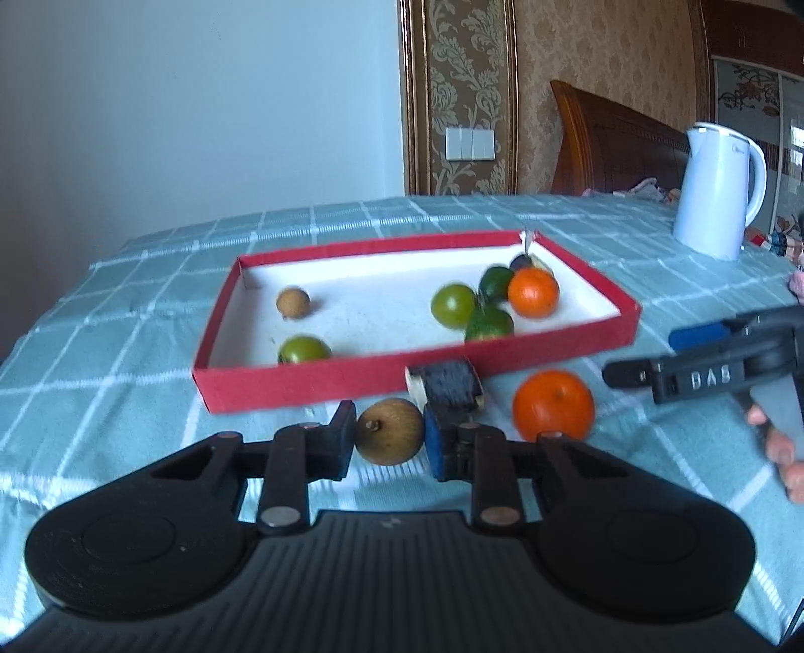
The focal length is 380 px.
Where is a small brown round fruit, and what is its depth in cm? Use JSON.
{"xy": [389, 431], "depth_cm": 13.5}
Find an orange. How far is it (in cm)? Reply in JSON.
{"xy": [553, 404], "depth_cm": 16.7}
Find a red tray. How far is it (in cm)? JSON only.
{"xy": [351, 384], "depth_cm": 20.8}
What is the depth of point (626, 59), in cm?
117.9
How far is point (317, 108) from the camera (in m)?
0.79
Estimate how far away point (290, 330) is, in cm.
28.3
